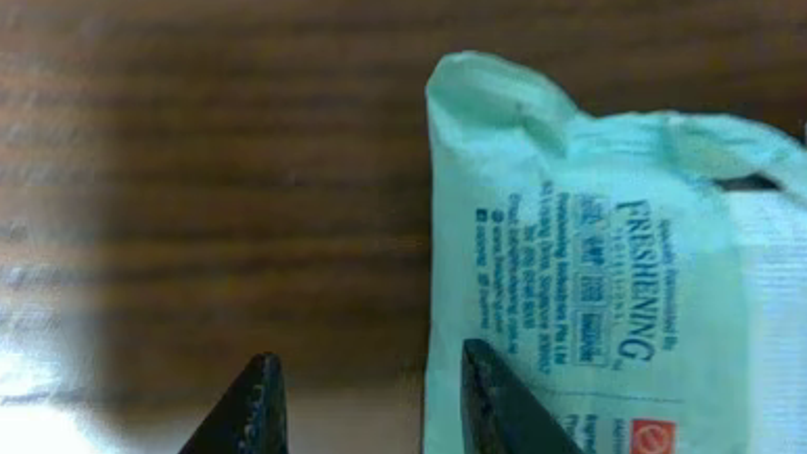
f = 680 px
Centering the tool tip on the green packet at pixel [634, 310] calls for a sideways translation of 3.6 centimeters right.
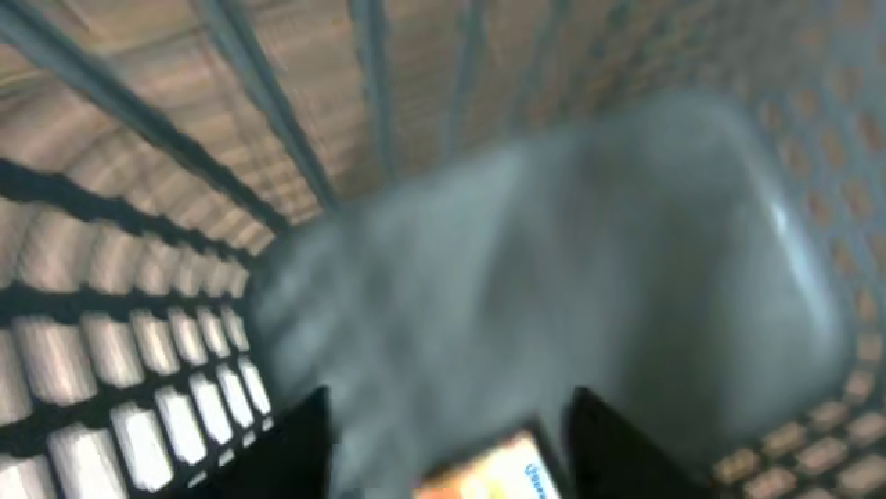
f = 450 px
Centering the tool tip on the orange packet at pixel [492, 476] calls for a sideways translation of 2.6 centimeters right.
